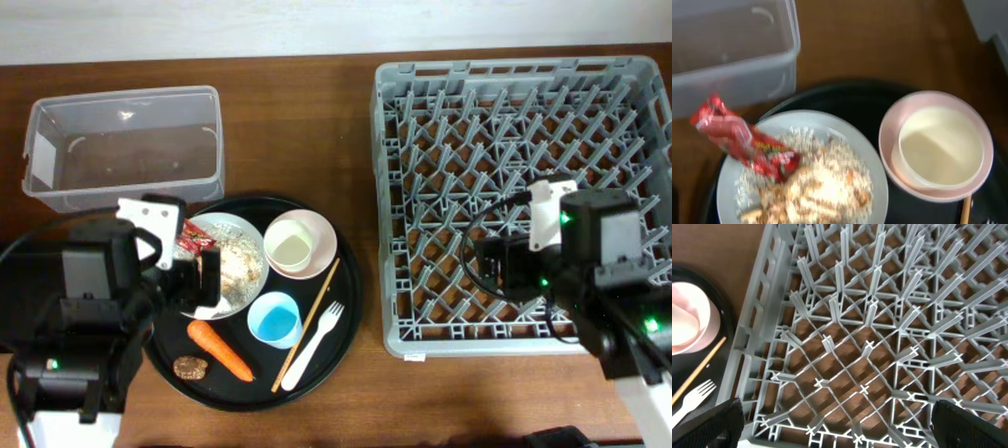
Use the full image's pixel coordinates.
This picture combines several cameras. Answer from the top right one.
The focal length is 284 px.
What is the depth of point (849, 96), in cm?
36.5
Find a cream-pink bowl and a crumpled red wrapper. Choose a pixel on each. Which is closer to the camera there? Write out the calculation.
Cream-pink bowl: at (889, 151), depth ≈ 30.1 cm
Crumpled red wrapper: at (743, 143), depth ≈ 23.4 cm
Compare the depths: 23.4 < 30.1
Answer: crumpled red wrapper
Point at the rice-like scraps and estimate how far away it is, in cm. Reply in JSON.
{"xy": [826, 191], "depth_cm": 30.9}
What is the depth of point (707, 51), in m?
0.392
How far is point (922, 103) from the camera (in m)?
0.323
